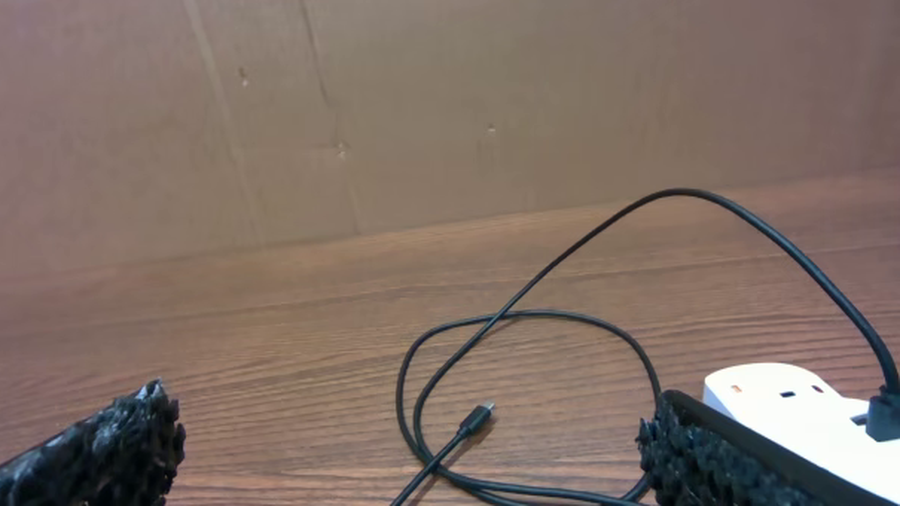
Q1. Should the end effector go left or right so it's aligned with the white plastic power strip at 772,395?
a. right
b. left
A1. a

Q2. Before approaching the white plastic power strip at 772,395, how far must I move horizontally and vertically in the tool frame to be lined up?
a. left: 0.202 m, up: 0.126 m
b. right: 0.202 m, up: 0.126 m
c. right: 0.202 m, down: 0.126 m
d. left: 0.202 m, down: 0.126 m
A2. c

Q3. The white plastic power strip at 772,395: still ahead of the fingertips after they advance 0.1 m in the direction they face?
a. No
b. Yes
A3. b

